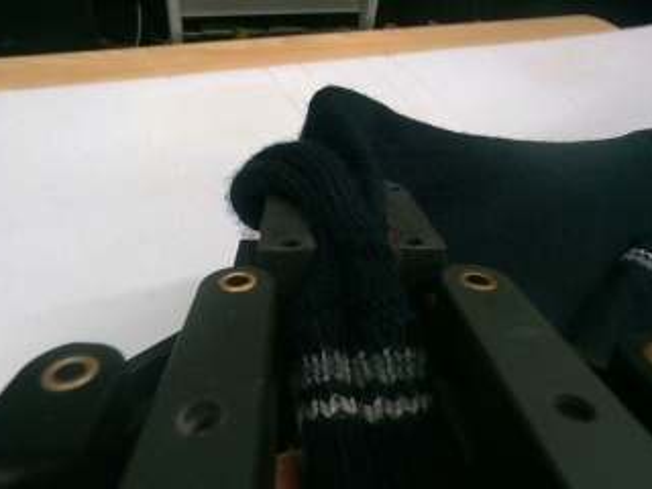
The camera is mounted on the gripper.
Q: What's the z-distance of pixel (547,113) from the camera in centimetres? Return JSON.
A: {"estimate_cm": 37.4}
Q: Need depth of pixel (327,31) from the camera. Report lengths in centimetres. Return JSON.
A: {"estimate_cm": 190.1}
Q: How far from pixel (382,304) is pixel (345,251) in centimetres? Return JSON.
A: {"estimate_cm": 1.4}
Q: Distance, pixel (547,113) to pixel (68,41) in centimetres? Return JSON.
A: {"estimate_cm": 152.5}
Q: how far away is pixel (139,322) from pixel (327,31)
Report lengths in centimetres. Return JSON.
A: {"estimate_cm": 196.2}
